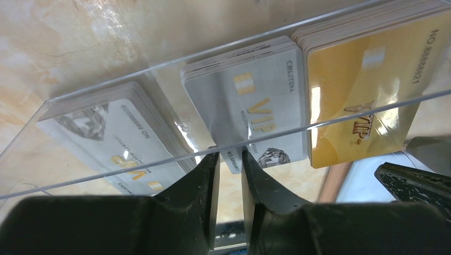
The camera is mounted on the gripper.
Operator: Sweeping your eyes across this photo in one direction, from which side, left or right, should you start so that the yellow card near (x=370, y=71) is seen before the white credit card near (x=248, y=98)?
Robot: right
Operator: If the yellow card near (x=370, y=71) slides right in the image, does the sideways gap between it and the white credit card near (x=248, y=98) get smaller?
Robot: no
